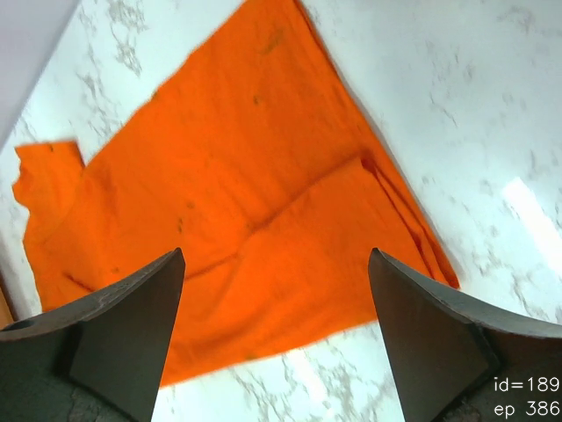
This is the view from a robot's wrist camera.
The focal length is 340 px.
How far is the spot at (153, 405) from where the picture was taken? Approx. 11.4cm
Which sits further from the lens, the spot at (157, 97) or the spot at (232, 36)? The spot at (157, 97)
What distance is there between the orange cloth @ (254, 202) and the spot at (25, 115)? Approx. 44.4cm
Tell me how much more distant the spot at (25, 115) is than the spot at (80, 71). Approx. 8.5cm
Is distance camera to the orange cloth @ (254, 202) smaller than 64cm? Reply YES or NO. YES
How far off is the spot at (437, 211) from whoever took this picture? Approx. 25.8cm
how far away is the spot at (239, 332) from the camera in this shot Approx. 37.3cm
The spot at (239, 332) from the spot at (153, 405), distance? Approx. 26.7cm
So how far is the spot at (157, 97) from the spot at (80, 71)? Approx. 15.5cm
